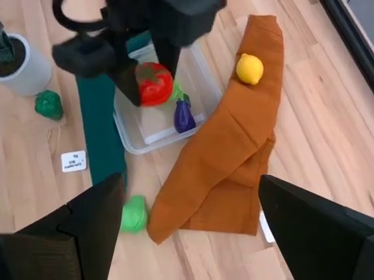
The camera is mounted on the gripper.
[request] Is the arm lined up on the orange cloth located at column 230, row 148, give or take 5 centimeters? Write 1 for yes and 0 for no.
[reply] 0
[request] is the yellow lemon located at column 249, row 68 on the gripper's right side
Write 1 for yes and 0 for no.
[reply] 1
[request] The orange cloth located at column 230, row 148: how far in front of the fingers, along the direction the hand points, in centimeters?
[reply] around 25.8 centimeters
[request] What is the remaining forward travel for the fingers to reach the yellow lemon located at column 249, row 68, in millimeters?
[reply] around 346 millimeters
